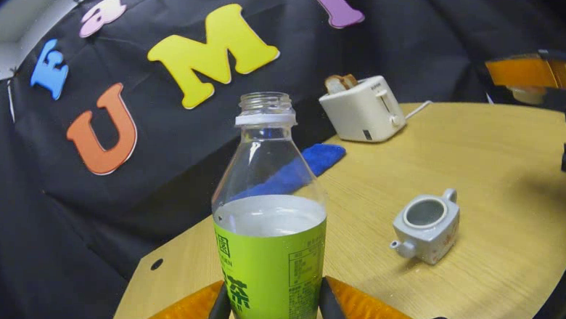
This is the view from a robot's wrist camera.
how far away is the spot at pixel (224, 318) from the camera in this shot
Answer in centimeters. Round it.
It's 9 centimeters away.
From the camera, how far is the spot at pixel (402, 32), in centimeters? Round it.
Approximately 62 centimeters.
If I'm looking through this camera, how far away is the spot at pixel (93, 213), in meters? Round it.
It's 0.59 meters away.
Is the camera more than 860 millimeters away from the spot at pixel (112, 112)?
Nope.
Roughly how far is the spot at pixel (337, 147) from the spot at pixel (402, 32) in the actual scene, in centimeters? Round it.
Best guess: 56 centimeters.
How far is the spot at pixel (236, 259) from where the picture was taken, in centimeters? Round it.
The camera is 9 centimeters from the spot at pixel (236, 259).
